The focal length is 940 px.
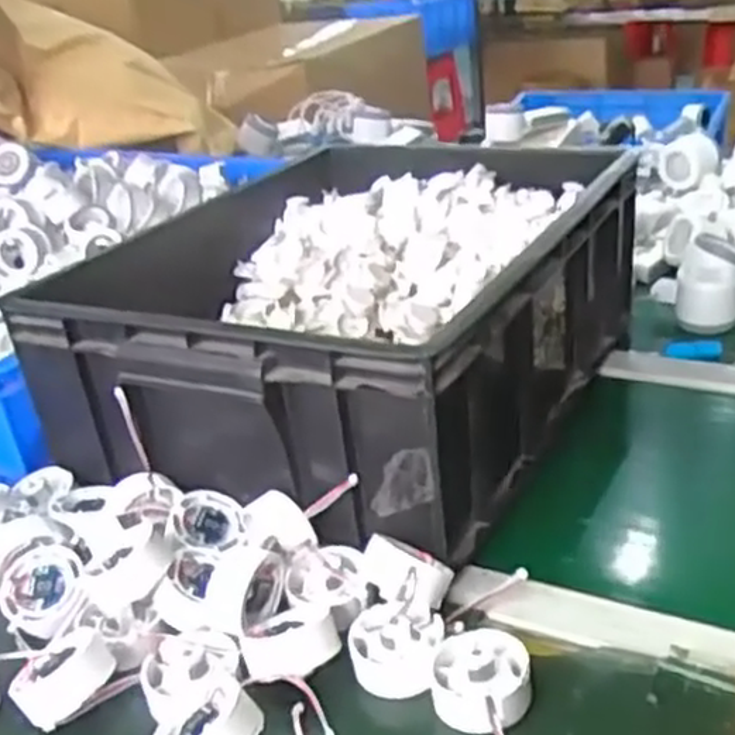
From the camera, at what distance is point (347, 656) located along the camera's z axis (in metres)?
0.533

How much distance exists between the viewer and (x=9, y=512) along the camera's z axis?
0.639 metres

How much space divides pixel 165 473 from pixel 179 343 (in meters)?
0.105

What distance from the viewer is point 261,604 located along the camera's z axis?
0.565 metres

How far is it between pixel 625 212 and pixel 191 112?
30.51 inches

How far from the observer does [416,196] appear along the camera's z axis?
872 mm

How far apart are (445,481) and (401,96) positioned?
158.1cm

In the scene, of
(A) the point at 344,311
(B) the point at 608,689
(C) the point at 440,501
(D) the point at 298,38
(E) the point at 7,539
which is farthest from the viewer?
(D) the point at 298,38

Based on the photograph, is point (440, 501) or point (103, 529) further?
point (103, 529)

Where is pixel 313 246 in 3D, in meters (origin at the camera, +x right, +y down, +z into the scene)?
(-0.048, -0.108, 0.849)

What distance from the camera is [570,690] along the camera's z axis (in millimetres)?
493

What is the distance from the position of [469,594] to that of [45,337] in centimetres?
34.3

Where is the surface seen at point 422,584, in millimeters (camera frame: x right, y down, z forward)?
(32, 127, 540)

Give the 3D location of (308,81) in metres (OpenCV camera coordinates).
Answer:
(-0.117, -0.569, 1.900)

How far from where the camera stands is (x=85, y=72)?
1.420 m

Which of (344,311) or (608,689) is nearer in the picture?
(608,689)

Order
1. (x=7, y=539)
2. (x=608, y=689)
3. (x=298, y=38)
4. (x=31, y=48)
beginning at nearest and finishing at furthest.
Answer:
(x=608, y=689)
(x=7, y=539)
(x=31, y=48)
(x=298, y=38)

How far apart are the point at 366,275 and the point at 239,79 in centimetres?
119.3

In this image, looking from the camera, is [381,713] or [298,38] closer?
[381,713]

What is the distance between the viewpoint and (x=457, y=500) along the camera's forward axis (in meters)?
0.589

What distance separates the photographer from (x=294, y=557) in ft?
1.952

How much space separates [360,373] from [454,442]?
7.4cm

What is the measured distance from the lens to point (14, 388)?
0.710 metres
